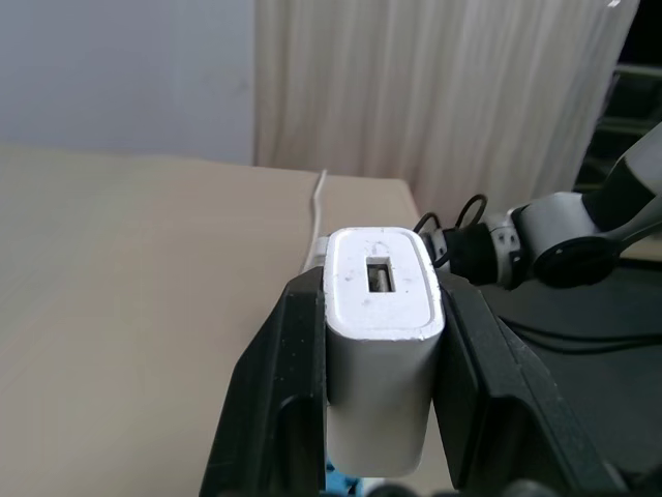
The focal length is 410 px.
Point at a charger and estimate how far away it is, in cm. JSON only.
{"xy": [382, 341], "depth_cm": 6.9}
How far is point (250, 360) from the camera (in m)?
0.07
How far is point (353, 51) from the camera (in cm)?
138.2
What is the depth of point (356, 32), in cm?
135.4
